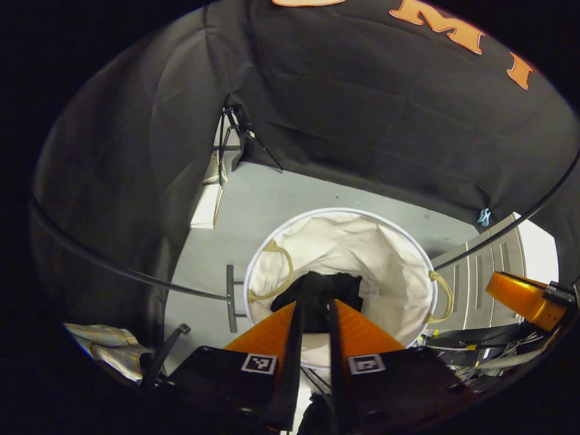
What's the distance to the surface at (446, 103) from the camera position?
A. 111 mm
B. 270 mm
C. 173 mm
D. 420 mm
D
is the dark clothes at (317, 293) closer than 300 mm to the camera
A. No
B. Yes
A
Which is the more distant of the surface at (251, 297) and the surface at (341, 351)?
A. the surface at (341, 351)
B. the surface at (251, 297)
B
